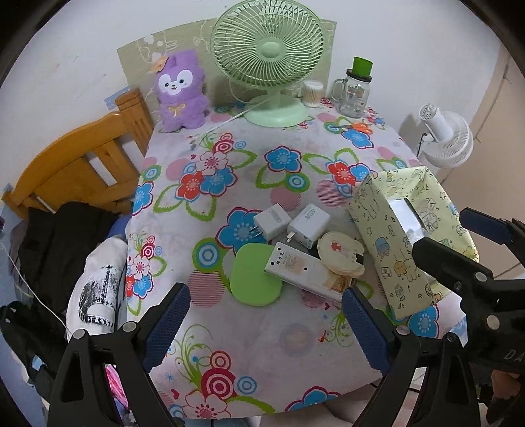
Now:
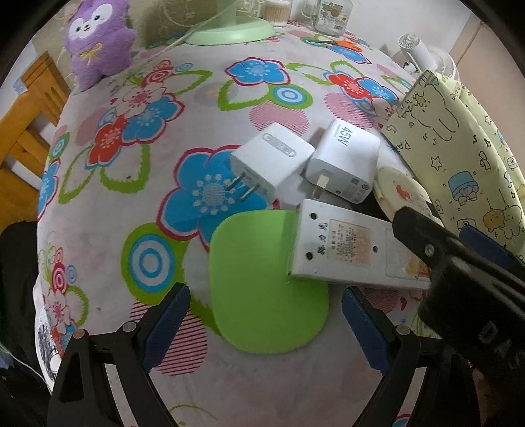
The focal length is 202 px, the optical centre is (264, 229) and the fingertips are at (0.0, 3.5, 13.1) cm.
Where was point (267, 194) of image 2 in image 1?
[265, 236]
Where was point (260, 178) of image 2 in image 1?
[262, 229]
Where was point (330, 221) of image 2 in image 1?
[286, 252]
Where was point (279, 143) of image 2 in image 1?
[276, 214]
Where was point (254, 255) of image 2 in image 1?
[254, 261]
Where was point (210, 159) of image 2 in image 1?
[245, 215]
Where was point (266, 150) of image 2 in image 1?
[268, 217]
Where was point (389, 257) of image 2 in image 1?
[313, 275]
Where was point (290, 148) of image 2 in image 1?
[279, 218]
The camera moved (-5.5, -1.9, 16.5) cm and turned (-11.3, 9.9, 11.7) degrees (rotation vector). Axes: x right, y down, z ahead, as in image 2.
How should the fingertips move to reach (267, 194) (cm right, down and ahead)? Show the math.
In image 1: (265, 236)
Lens distortion: small
With the camera's turn undone = (265, 236) rotated by (11.3, -9.9, -11.7) degrees = (227, 199)
Disparity in x = 227 − 267 = -40 px
Pixels from centre = 227 − 264 = -37 px
Depth = (focal length × move right − pixels from centre × move ahead) / disparity = (202 × (-5.5) − (-37) × 16.5) / (-40) = (-1111 − (-610.5)) / (-40) = -500.5 / (-40) = 12.5 cm
Right of the camera = (x − centre x) × depth / focal length = (267 − 264) × 12.5 / 202 = 0.2 cm
Down from the camera = (y − centre y) × depth / focal length = (194 − 229) × 12.5 / 202 = -2.2 cm
Offset = (right, down, depth) − fingertips = (0.2, -2.2, 12.5) − (0.0, 3.5, 13.1) = (0.2, -5.7, -0.6) cm
Would closing now pinch that exact spot? no
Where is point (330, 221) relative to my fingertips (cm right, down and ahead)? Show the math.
In image 1: (286, 252)
Lens distortion: small
With the camera's turn undone = (286, 252) rotated by (11.3, -9.9, -11.7) degrees = (251, 211)
Disparity in x = 251 − 330 = -79 px
Pixels from centre = 251 − 264 = -13 px
Depth = (focal length × move right − pixels from centre × move ahead) / disparity = (202 × (-5.5) − (-13) × 16.5) / (-79) = (-1111 − (-214.5)) / (-79) = -896.5 / (-79) = 11.3 cm
Right of the camera = (x − centre x) × depth / focal length = (330 − 264) × 11.3 / 202 = 3.7 cm
Down from the camera = (y − centre y) × depth / focal length = (221 − 229) × 11.3 / 202 = -0.4 cm
Offset = (right, down, depth) − fingertips = (3.7, -0.4, 11.3) − (0.0, 3.5, 13.1) = (3.7, -3.9, -1.8) cm
Would closing now pinch that exact spot? no
